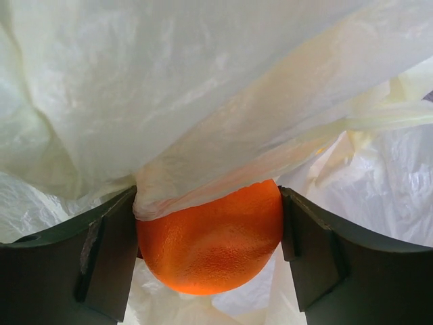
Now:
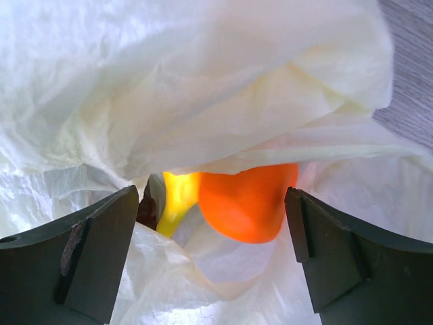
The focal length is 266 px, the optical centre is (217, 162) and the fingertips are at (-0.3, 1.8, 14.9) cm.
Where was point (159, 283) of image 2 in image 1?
[173, 323]
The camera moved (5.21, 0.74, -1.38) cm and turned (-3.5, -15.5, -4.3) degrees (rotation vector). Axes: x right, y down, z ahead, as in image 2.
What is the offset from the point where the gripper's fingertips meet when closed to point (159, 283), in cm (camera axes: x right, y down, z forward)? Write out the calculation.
In image 1: (173, 323)
Lens distortion: small
Corrected for the turn = (173, 323) rotated by (3.5, 15.5, 4.3) degrees = (235, 299)
Shift in x = 235 − 159 = 76 px
Pixels from centre = 235 − 217 = 18 px
Depth = (focal length × move right − pixels from centre × move ahead) ÷ shift = (266 × 5.21 − 18 × (-1.38)) ÷ 76 = (1385.86 − (-24.84)) ÷ 76 = 1410.7 ÷ 76 = 18.6 cm
Right of the camera = (x − centre x) × depth ÷ focal length = (159 − 217) × 18.6 ÷ 266 = -4.1 cm
Down from the camera = (y − centre y) × depth ÷ focal length = (283 − 162) × 18.6 ÷ 266 = 8.5 cm
Offset = (right, down, depth) − fingertips = (-4.1, 8.5, 18.6) − (-0.3, 1.8, 14.9) = (-3.8, 6.7, 3.7) cm
Between the fingers? no
